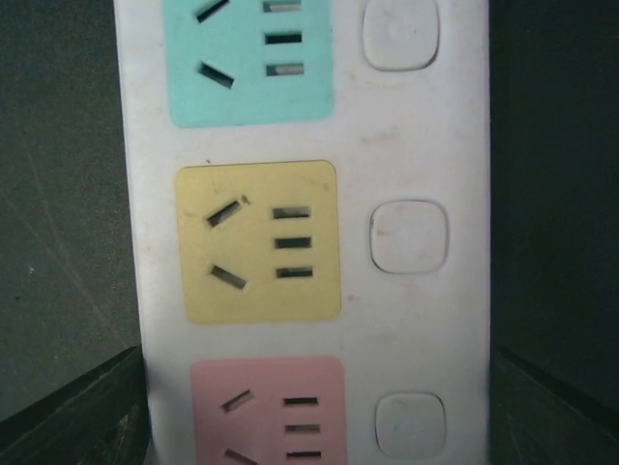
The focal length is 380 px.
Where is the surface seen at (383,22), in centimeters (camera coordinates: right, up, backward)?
(1.6, 4.2, -7.5)

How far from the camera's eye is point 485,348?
0.081 meters

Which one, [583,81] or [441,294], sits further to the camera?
[583,81]

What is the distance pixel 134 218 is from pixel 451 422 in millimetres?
82

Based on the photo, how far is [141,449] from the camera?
0.277 ft

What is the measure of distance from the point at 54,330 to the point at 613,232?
0.168 meters

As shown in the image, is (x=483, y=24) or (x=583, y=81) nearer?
(x=483, y=24)

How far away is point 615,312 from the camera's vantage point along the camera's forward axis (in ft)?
0.356

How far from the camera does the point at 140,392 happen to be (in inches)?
3.30

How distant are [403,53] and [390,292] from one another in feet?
0.160

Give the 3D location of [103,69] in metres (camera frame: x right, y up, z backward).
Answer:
(-0.058, 0.047, -0.108)

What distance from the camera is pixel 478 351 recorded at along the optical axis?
0.265 feet

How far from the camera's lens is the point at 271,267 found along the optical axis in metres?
0.080

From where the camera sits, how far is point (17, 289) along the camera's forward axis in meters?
0.115

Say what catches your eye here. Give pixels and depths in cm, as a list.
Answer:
- strip [318, 408]: 8.3 cm

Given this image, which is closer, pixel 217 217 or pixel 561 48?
pixel 217 217

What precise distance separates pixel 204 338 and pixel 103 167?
6.3cm

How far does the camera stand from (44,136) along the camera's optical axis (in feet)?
0.361
